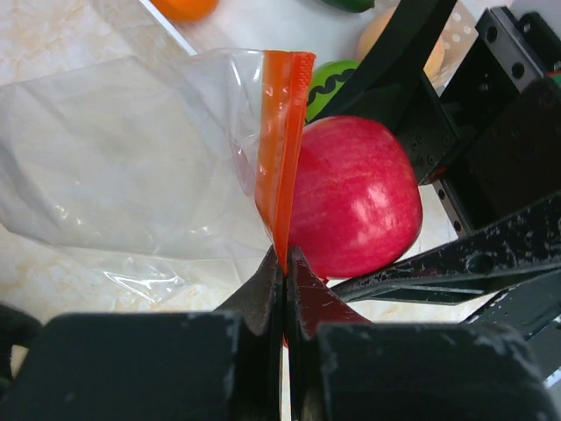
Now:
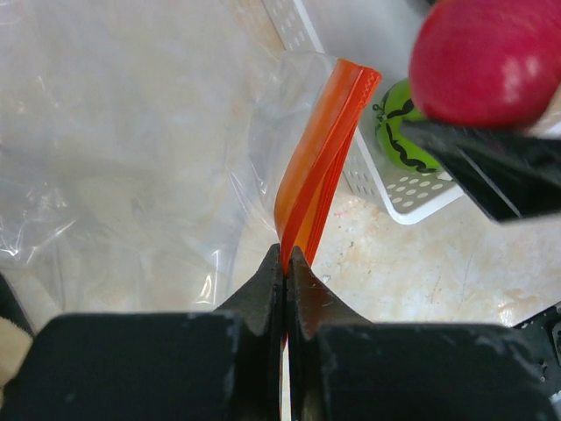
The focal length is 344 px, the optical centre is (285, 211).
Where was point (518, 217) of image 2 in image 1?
moved
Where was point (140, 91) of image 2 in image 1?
[107, 149]
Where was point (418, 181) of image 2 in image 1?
hidden
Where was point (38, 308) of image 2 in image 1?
hidden
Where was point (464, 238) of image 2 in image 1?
[433, 198]
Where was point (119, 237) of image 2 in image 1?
[118, 269]
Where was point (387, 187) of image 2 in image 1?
hidden
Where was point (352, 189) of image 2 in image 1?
hidden
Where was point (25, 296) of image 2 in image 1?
hidden
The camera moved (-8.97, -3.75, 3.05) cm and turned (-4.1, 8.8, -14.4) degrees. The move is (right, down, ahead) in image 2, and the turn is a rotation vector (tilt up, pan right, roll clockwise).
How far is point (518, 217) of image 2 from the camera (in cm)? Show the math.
Match in image 1: it moved, so can't triangulate
Depth ≈ 17.4 cm
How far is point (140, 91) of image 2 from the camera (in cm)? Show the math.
Match in image 1: (107, 149)
Lens distortion: small
Without the rotation = (107, 149) rotated by (4.1, -8.8, 14.4) degrees = (57, 61)
Disparity in x = 57 - 140 = -83 px
Pixels from centre = 57 - 285 = -228 px
Depth = (focal length * move right - pixels from centre * move ahead) / disparity = (344 * (-8.97) - (-228) * 3.05) / (-83) = (-3085.68 - (-695.4)) / (-83) = -2390.28 / (-83) = 28.8 cm
